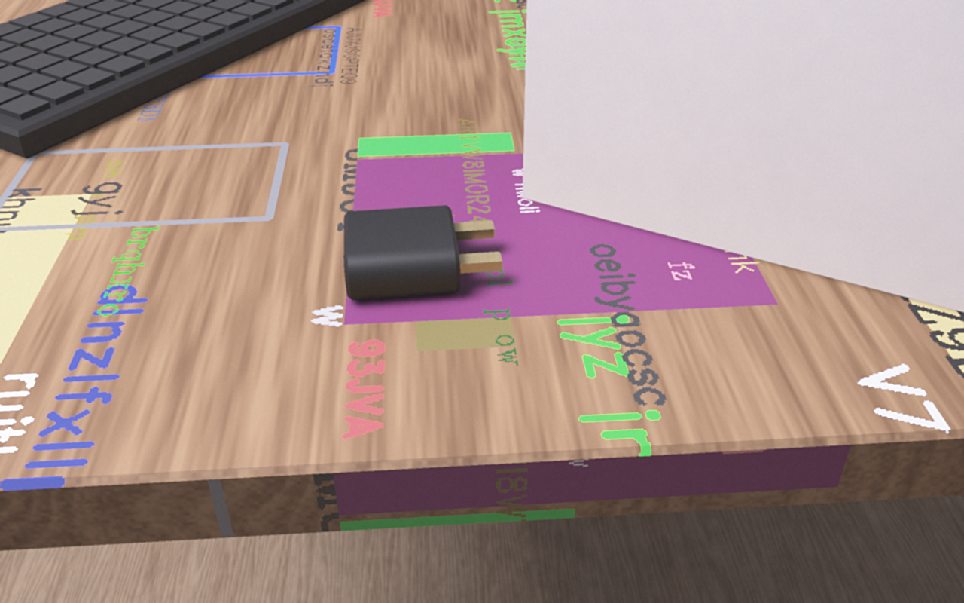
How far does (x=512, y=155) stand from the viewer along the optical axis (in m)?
0.426

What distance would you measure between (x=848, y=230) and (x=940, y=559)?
0.977 m

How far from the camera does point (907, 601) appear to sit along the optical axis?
1.094 m

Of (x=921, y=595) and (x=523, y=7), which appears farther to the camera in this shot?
(x=921, y=595)

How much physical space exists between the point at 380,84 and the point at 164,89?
11.0 centimetres

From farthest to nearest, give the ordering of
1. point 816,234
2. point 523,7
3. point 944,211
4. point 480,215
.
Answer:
point 523,7 > point 480,215 > point 816,234 > point 944,211

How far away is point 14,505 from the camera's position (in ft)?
0.885

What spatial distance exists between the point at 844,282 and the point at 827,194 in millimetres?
36

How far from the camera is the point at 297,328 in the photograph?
32.3 centimetres

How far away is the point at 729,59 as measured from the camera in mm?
320

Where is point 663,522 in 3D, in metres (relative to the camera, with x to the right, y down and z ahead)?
(0.231, 0.280, 1.192)

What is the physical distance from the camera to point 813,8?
11.74 inches

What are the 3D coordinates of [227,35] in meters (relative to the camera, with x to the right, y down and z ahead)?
(-0.139, -0.144, 0.511)

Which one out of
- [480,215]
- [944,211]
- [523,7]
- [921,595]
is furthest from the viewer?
[921,595]

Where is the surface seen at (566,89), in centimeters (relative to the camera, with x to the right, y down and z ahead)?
(3.2, -8.0, 35.6)

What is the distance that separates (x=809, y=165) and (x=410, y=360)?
0.503ft

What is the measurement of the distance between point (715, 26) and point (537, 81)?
0.073 meters

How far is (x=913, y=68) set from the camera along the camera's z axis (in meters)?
0.293

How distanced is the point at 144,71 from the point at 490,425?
0.296 m

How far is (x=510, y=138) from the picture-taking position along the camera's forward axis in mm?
440

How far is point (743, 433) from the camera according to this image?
0.280 m

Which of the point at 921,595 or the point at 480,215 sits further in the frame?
the point at 921,595

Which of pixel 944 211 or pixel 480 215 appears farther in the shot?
pixel 480 215
